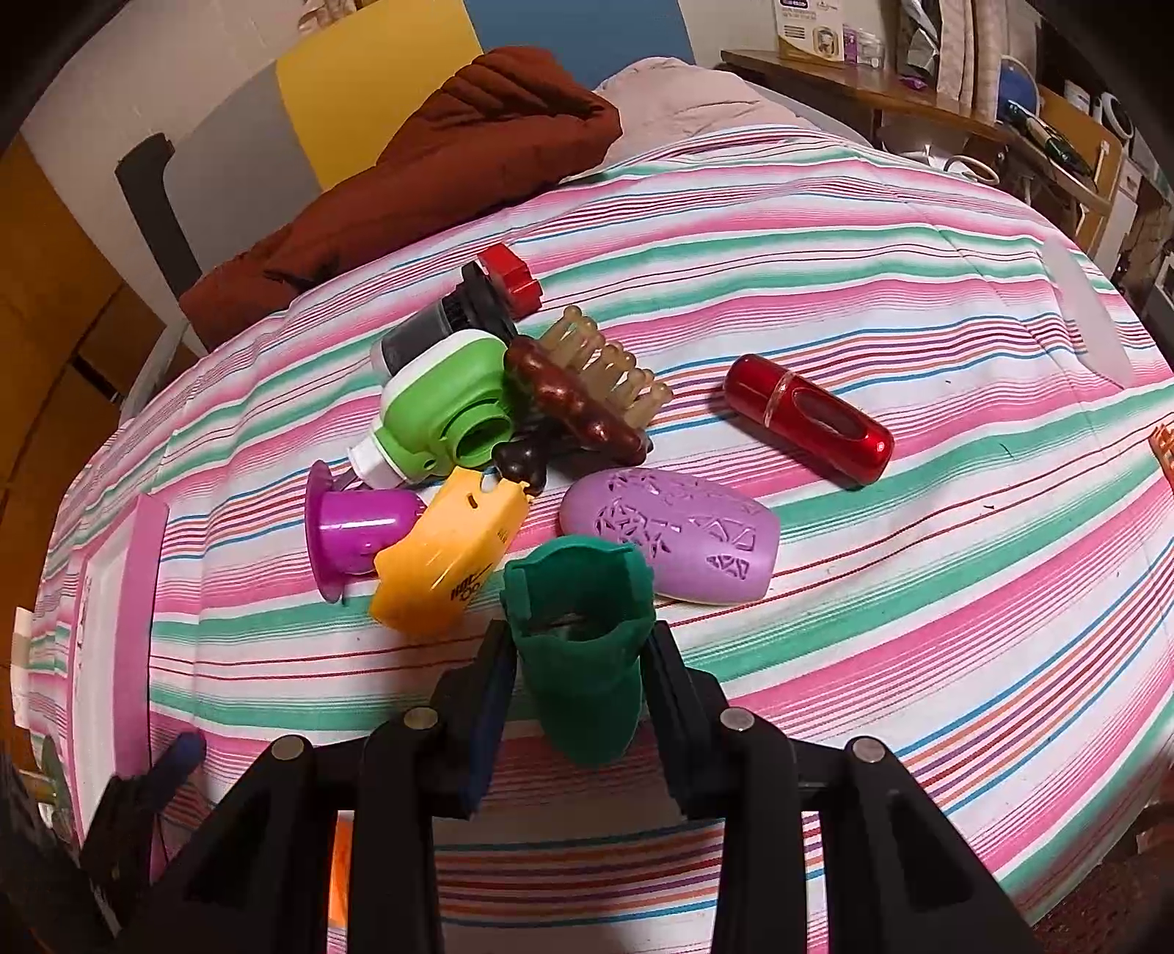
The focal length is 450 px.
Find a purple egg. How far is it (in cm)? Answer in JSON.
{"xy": [706, 541], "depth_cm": 13.3}
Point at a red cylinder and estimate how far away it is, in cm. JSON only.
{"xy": [772, 395], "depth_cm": 15.8}
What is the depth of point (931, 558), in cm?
13.0
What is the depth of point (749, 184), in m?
0.260
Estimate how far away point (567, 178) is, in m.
0.293
